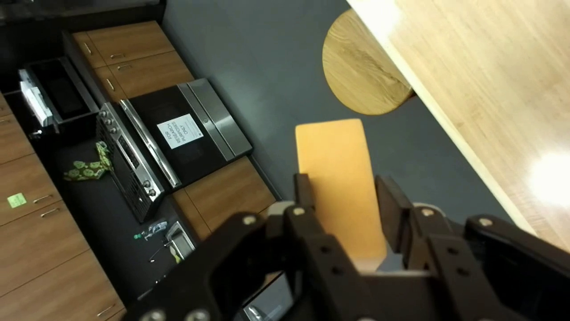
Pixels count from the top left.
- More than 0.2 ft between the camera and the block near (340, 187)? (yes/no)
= Yes.
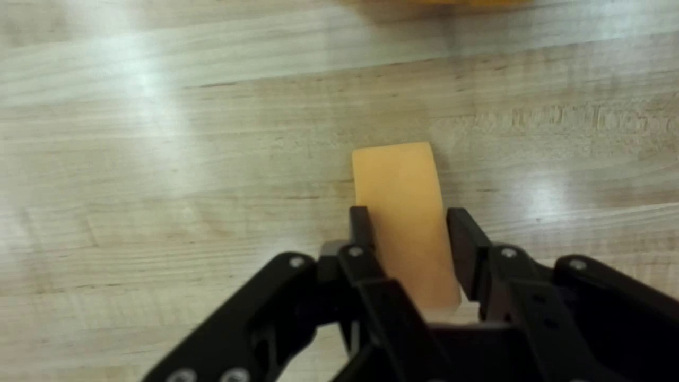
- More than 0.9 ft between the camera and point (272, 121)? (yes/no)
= No.
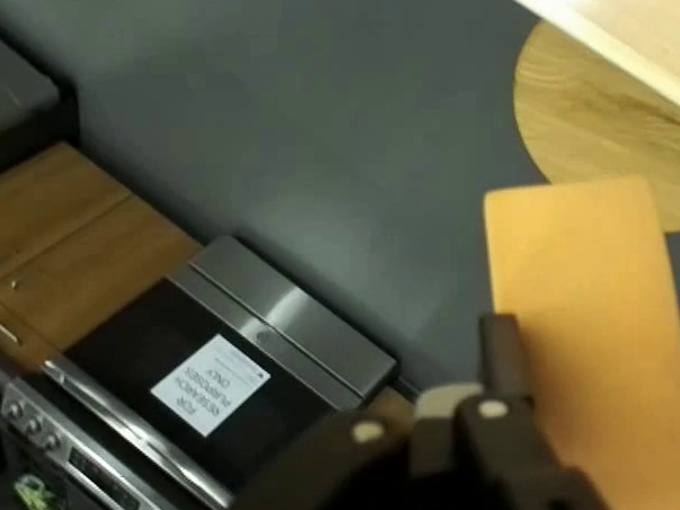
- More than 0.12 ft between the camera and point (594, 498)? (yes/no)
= Yes.
